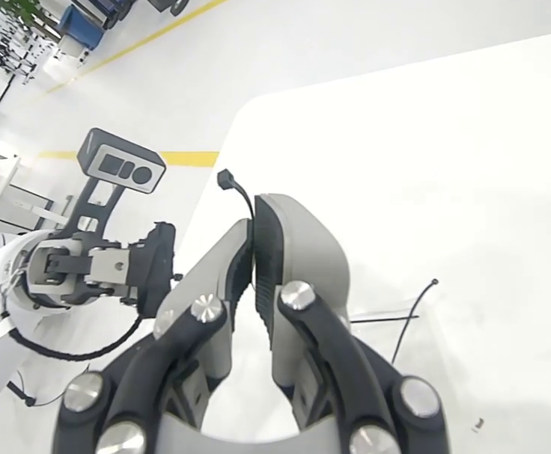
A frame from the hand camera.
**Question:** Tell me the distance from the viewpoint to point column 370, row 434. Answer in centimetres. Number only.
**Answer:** 6.2

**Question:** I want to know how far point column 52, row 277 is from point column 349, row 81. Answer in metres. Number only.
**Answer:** 0.483

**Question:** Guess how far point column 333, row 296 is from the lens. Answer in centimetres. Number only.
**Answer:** 9.3

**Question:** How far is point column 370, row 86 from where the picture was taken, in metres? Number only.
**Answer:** 0.493

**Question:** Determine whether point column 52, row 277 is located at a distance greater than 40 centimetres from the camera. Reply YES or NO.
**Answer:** NO

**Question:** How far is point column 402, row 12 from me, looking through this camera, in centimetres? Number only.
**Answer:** 147.0

